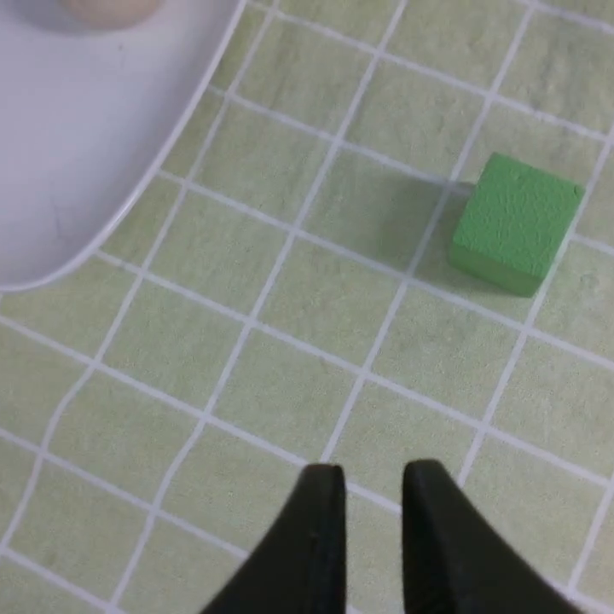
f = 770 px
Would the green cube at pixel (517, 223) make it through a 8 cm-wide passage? yes
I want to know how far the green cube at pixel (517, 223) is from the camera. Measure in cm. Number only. 26.7
